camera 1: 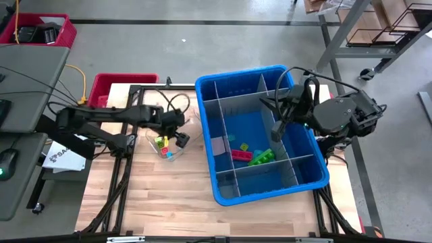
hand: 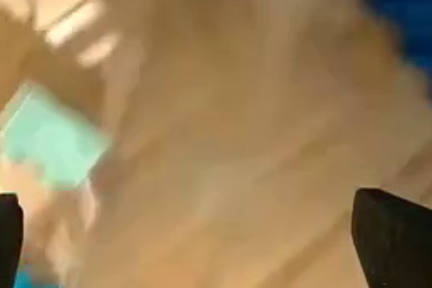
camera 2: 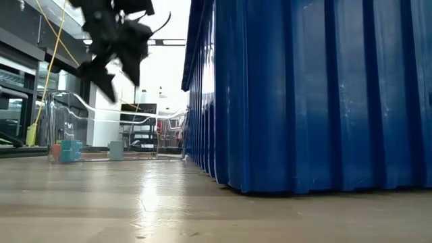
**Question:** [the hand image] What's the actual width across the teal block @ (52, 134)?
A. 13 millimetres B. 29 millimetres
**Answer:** B.

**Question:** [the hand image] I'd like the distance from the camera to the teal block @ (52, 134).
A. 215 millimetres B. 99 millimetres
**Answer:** A.

